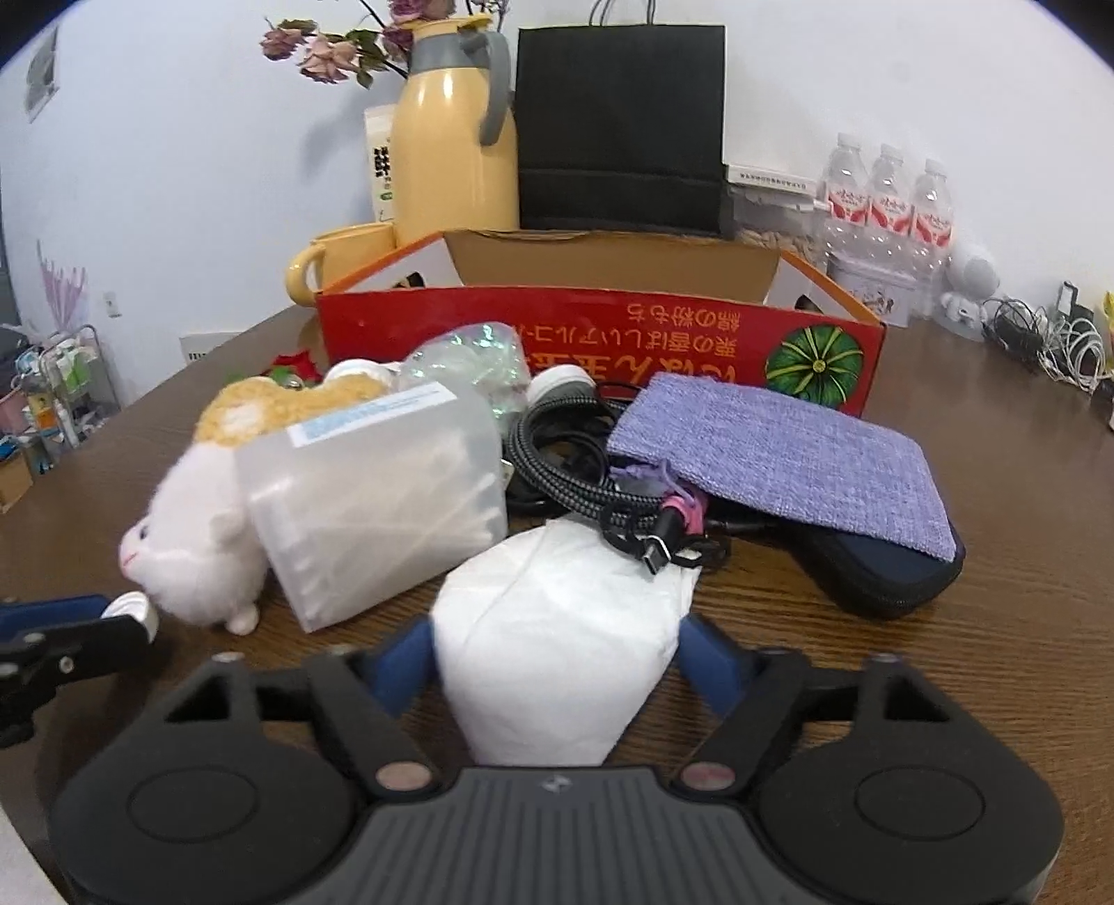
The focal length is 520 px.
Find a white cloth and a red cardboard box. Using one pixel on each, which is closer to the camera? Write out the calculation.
White cloth: at (555, 633), depth: about 13.5 cm
Red cardboard box: at (628, 306), depth: about 24.6 cm
Comparison: 13.5 < 24.6
Closer: white cloth
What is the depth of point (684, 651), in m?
0.131
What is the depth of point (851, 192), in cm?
47.7
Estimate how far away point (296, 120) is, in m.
0.642
